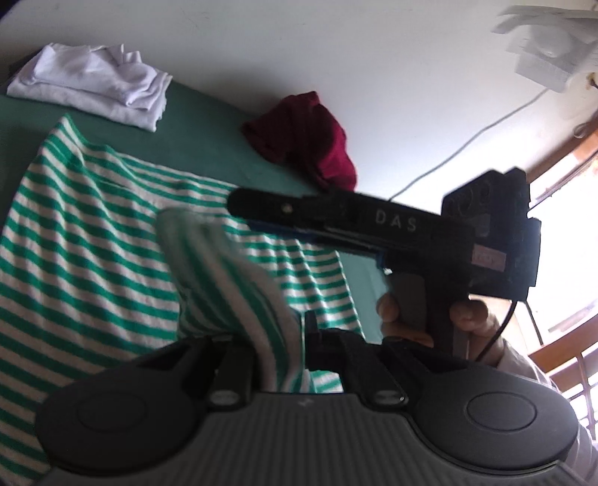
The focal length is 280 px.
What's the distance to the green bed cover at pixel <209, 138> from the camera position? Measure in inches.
15.7 inches.

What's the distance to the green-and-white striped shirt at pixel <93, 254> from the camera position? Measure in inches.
It's about 7.5 inches away.

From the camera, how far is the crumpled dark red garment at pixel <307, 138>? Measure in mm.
Roughly 510 millimetres.

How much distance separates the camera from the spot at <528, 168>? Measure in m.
Estimated at 1.092 metres.

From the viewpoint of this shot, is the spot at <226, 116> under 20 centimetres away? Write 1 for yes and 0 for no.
0

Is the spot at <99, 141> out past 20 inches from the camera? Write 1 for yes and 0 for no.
0

